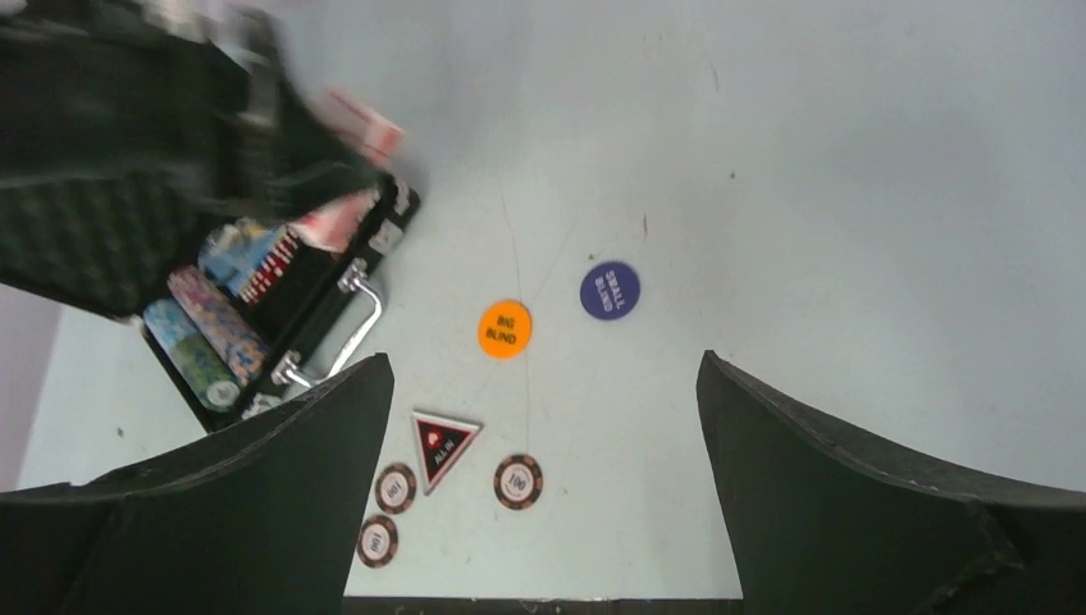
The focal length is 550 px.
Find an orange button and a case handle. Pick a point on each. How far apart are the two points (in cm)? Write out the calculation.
Orange button: at (507, 319), depth ~ 46.2 cm
Case handle: at (288, 374), depth ~ 50.3 cm
Difference across the image ~ 21.0 cm
Depth difference = 50.3 - 46.2 = 4.1 cm
Distance = sqrt(difference across the image**2 + depth difference**2) = sqrt(21.0**2 + 4.1**2) = 21.4 cm
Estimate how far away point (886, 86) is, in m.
0.399
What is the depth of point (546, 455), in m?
0.416
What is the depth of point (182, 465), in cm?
7.7
